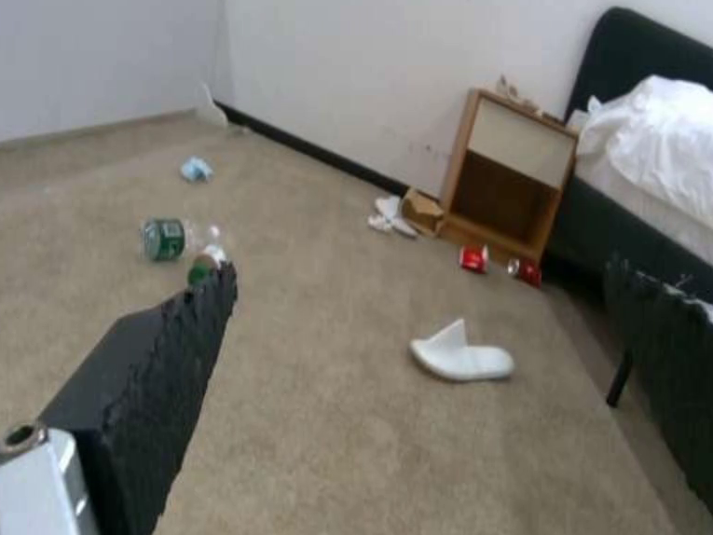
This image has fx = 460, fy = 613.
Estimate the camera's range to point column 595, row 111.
163 cm.

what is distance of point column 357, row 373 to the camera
84 cm.

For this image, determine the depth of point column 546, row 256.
176 cm.

